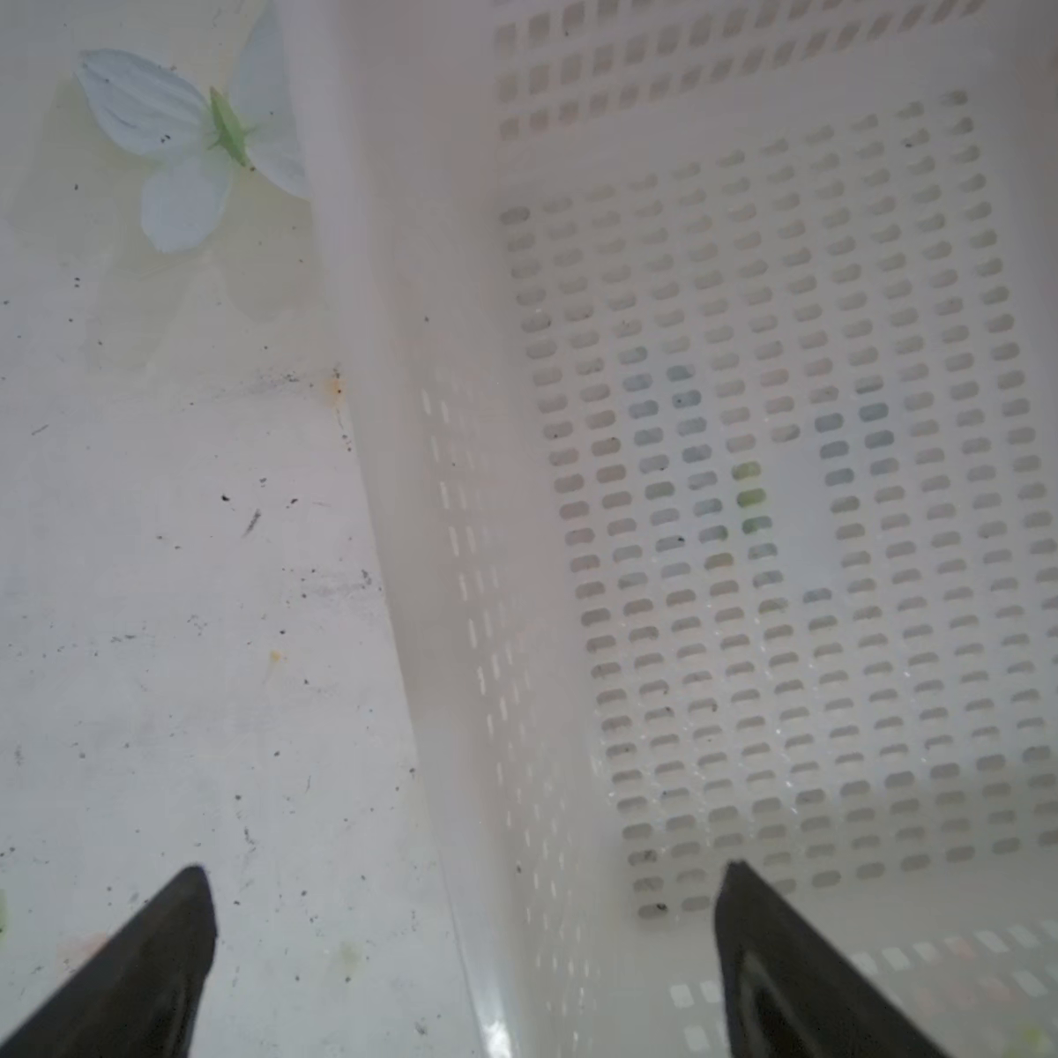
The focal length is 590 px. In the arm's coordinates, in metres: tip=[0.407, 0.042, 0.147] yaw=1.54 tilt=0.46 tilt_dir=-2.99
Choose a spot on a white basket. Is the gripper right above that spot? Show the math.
White basket: pixel (829, 306)
Going straight down, the gripper lands at: (472, 811)
Gap right in the image ≈ 0.125 m
Gap up in the image ≈ 0.136 m
Image right, in the arm's axes = (cos(yaw), sin(yaw)) = (cos(1.54), sin(1.54)) = (0.031, 1.000)
Image up, in the arm's axes = (-sin(yaw), cos(yaw)) = (-1.000, 0.031)
Move = gap right × image right + gap up × image up = 0.125 × (0.031, 1.000) + 0.136 × (-1.000, 0.031) = (-0.132, 0.129) m
Goal = tip + move = (0.407, 0.042) + (-0.132, 0.129) = (0.275, 0.171) m
Distance to move = √((-0.132)² + 0.129²) = 0.185 m
Lined up (within 0.02 m)? 0.185 ≥ 0.02, so no
